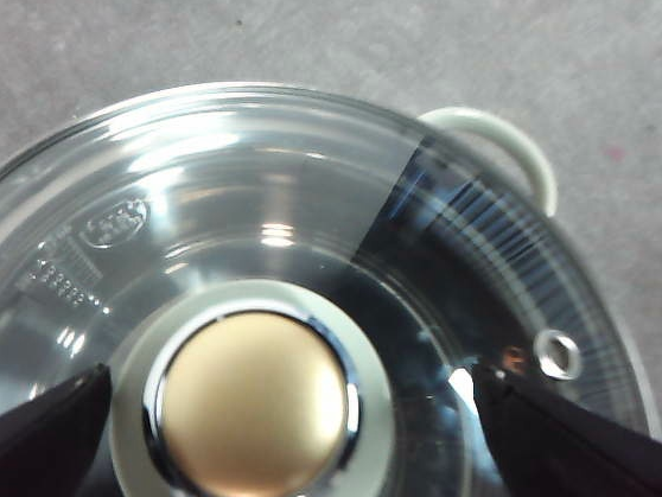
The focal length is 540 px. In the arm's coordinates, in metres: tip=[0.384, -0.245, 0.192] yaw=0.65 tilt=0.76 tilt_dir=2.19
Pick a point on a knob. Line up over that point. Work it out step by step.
Knob: at (258, 407)
Where the gripper would land: (292, 378)
Gap right in the picture ≈ -0.008 m
Gap up in the picture ≈ -0.010 m
Picture right, in the arm's axes = (cos(yaw), sin(yaw)) = (cos(0.65), sin(0.65)) = (0.796, 0.605)
Picture up, in the arm's axes = (-sin(yaw), cos(yaw)) = (-0.605, 0.796)
Move = gap right × picture right + gap up × picture up = -0.008 × (0.796, 0.605) + (-0.010) × (-0.605, 0.796) = (0.000, -0.013) m
New position = tip + move = (0.384, -0.245) + (0.000, -0.013) = (0.384, -0.258) m
Distance to move = √(0.000² + (-0.013)²) = 0.013 m
Lined up to begin with (within 0.02 m)? 0.013 < 0.02, so yes
